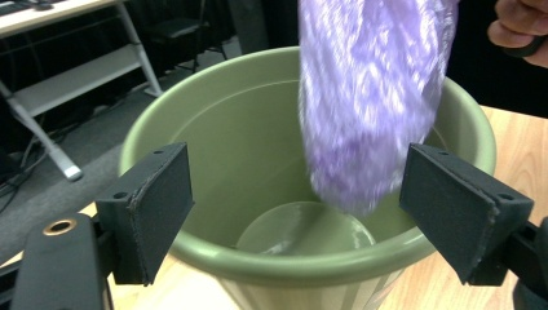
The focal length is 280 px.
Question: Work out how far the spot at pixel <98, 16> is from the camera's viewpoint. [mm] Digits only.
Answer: 1691

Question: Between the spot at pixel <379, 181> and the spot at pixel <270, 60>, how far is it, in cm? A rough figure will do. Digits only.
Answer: 19

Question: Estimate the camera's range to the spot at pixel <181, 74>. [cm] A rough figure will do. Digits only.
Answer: 227

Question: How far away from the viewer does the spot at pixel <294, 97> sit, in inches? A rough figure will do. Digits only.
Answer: 11

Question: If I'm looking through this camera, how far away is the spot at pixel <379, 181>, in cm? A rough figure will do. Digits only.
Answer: 10

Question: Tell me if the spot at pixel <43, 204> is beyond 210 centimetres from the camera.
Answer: no

